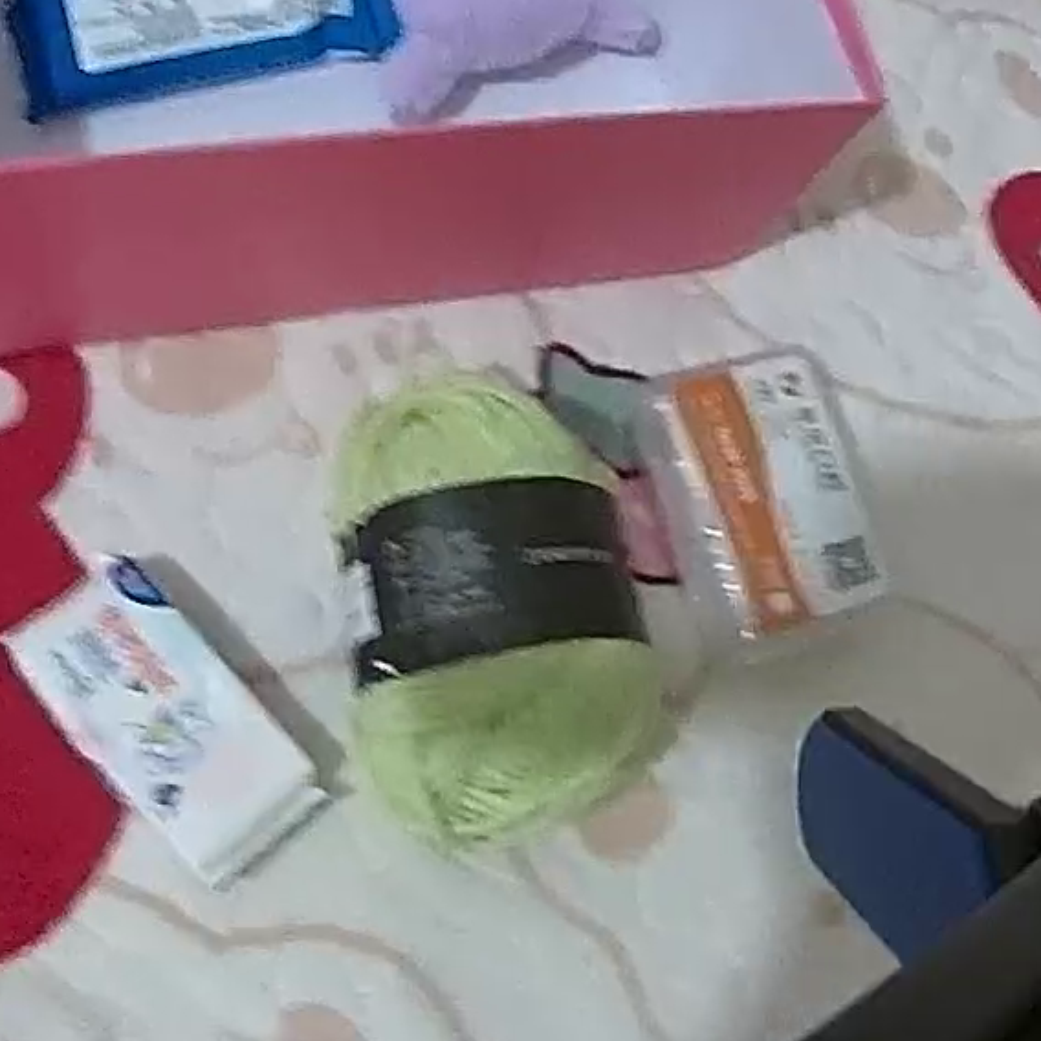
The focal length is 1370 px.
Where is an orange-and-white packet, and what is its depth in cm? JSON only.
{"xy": [757, 492], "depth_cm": 38.5}
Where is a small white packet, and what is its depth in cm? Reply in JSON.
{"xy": [171, 715], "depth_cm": 34.2}
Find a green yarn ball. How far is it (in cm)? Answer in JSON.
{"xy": [484, 611], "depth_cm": 31.9}
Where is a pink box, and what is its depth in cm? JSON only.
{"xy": [336, 230], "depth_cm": 35.6}
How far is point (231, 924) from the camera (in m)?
0.34
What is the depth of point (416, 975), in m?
0.34
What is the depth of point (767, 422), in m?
0.39
